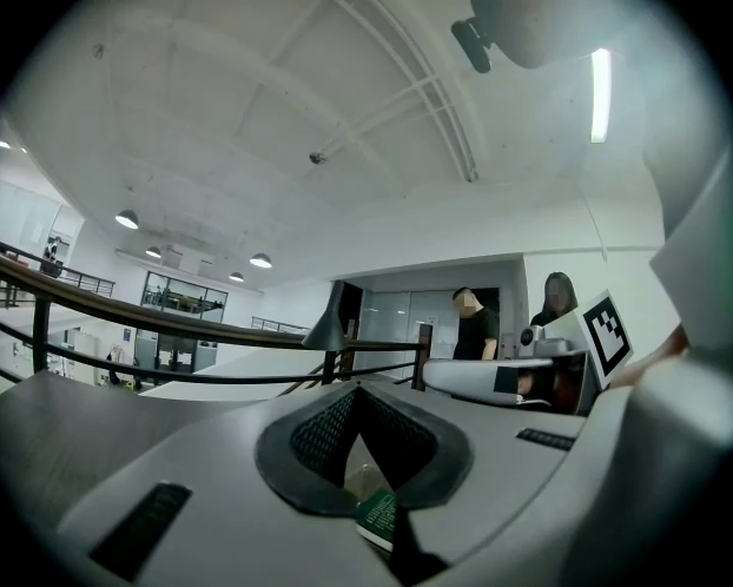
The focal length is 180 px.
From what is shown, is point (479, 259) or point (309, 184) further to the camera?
point (309, 184)

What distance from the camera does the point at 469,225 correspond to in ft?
7.303

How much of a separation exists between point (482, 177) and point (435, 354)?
3718 mm

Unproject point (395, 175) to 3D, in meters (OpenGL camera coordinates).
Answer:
(0.505, 2.039, -2.714)

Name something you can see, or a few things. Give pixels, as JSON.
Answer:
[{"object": "green packet", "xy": [377, 518]}]

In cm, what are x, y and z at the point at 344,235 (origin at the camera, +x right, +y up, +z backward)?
(-47.6, 128.8, -378.0)

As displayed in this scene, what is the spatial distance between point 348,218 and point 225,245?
179.23 inches

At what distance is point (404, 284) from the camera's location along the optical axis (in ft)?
15.578

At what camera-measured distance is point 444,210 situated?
250.3 centimetres

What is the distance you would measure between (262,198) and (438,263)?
388.4 centimetres

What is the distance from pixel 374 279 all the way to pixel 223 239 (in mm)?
5047

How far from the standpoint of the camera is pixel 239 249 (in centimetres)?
526.1

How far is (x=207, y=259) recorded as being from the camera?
15.257 ft

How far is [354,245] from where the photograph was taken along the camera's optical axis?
3.534 metres

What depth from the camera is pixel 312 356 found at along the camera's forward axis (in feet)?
8.429

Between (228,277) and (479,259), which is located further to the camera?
(228,277)

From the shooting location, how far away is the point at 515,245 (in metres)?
1.798
